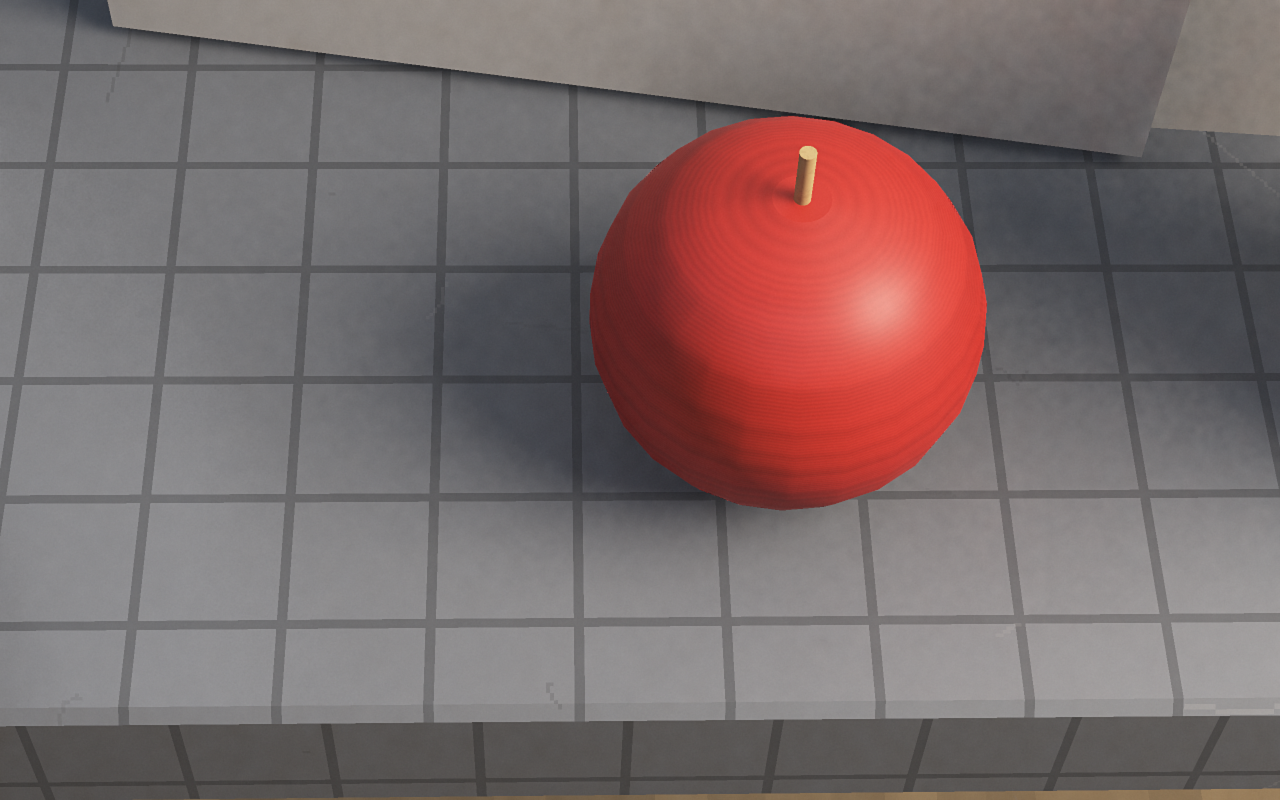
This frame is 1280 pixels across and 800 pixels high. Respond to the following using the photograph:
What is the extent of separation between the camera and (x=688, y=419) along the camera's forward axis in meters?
0.345

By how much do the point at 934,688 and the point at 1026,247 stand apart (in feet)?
0.286

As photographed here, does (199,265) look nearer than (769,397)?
No

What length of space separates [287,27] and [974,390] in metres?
0.136

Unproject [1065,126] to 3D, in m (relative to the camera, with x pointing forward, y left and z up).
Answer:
(0.413, -0.073, 0.047)

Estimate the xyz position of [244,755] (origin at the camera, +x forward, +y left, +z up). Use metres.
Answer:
(0.365, 0.060, -0.054)

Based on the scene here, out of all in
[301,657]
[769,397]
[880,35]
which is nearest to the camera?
[769,397]

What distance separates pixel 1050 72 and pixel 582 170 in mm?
81

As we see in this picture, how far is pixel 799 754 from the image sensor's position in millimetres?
369

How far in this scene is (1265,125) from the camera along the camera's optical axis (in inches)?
16.62

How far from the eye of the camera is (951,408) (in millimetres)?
354

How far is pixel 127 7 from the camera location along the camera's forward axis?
0.422m

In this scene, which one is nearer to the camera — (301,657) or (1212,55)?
(301,657)

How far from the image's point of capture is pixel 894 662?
0.363 metres

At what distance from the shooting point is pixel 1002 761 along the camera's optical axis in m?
0.373

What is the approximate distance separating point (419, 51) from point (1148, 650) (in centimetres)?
16.3

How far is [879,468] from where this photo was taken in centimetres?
35.1

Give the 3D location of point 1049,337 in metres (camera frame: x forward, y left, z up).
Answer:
(0.398, -0.068, 0.010)

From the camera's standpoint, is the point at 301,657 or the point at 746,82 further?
the point at 746,82

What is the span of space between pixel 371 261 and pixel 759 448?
0.091 metres

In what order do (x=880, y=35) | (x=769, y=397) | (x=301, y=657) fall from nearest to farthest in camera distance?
(x=769, y=397)
(x=301, y=657)
(x=880, y=35)

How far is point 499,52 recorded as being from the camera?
418 mm
